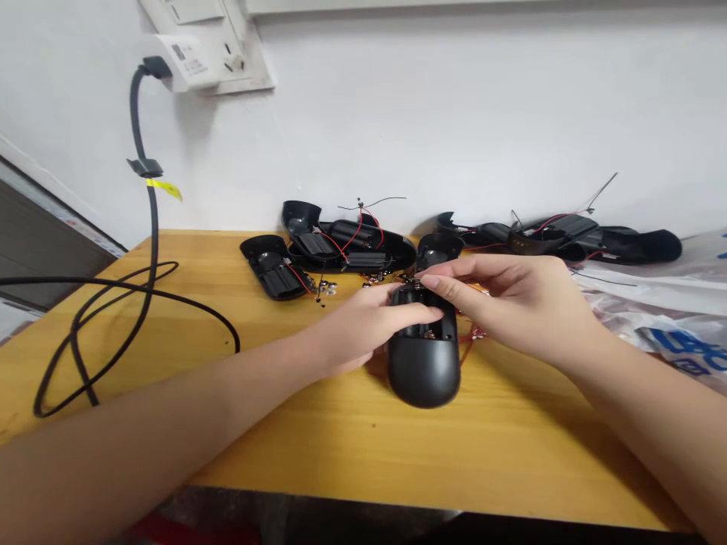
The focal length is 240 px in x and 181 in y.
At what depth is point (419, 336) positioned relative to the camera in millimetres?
216

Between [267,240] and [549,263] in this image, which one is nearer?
[549,263]

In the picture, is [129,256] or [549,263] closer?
[549,263]

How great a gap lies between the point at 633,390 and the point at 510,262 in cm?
11.5

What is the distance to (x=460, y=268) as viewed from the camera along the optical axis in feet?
0.647

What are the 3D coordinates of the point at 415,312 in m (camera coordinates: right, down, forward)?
(0.040, 0.041, 0.188)

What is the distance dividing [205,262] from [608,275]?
53.5 cm

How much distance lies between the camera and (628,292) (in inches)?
10.67

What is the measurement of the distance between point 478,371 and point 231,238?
1.455 feet

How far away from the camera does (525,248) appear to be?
32.4 cm

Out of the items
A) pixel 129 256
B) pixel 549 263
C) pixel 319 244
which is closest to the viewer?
pixel 549 263

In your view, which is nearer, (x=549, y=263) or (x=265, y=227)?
(x=549, y=263)

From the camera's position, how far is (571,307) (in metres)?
0.153

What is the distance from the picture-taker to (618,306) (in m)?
0.277

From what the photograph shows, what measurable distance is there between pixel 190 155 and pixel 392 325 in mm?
380

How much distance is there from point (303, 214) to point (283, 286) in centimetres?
16.3

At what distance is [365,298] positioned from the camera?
0.218m

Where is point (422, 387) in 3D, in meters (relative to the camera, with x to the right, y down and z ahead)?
(0.046, 0.119, 0.189)

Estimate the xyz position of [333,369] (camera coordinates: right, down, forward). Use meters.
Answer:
(-0.025, 0.104, 0.192)

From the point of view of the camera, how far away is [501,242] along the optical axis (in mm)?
359

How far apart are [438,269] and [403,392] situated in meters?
0.133

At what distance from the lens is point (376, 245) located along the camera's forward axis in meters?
0.353

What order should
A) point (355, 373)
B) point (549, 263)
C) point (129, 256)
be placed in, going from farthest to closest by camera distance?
point (129, 256), point (355, 373), point (549, 263)
